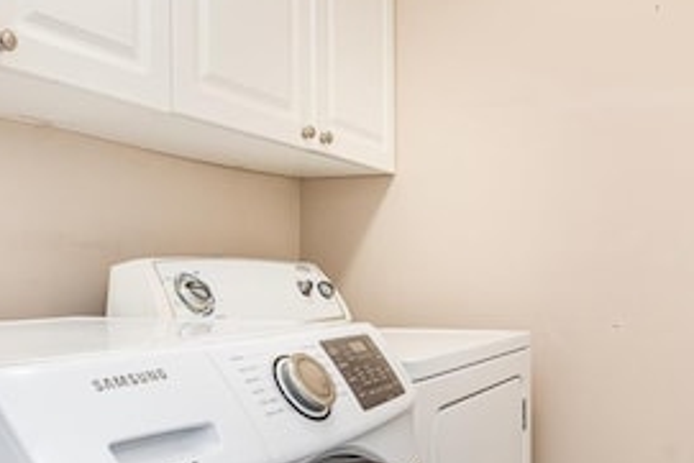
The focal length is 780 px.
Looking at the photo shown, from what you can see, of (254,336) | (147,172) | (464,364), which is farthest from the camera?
(147,172)

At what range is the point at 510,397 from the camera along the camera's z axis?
5.96 feet

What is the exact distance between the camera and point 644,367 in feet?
6.43

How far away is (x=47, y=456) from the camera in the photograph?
69 cm

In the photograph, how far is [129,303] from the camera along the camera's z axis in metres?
1.69

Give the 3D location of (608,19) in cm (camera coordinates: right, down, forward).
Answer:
(72, -58, 206)

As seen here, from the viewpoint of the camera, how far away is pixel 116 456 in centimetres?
74

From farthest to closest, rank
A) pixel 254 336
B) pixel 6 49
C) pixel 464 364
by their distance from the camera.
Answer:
1. pixel 464 364
2. pixel 6 49
3. pixel 254 336

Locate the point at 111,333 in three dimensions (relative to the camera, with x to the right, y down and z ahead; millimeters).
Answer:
(-335, 152, 1198)

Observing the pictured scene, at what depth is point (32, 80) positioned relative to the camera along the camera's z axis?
4.37 ft

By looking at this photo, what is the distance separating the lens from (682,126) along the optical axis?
195cm

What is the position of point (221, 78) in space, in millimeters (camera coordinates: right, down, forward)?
(-243, -310, 1655)

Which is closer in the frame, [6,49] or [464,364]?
[6,49]

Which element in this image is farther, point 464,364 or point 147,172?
point 147,172

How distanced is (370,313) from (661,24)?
3.84 ft

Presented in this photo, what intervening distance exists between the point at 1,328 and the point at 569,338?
138 centimetres

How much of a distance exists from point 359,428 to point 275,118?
95 centimetres

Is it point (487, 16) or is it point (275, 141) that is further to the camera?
point (487, 16)

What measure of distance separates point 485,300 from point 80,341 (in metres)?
1.35

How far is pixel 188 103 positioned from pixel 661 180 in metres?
1.20

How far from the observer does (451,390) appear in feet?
4.94

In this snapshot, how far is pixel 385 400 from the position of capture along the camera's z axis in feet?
3.64

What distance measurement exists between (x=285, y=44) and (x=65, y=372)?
48.4 inches
